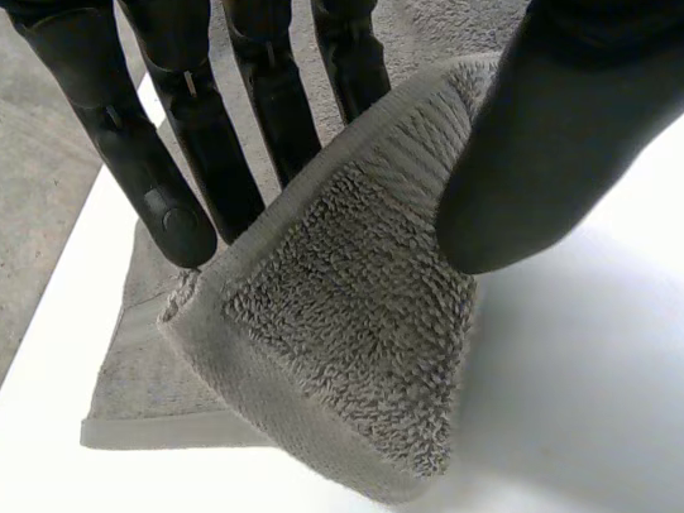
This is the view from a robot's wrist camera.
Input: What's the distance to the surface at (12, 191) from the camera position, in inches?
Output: 21in
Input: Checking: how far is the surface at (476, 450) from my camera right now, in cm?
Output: 19cm
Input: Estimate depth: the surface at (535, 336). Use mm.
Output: 194mm
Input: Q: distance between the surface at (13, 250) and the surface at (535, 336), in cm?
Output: 56cm
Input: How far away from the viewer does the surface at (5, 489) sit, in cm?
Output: 42cm
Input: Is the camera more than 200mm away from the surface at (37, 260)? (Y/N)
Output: Y
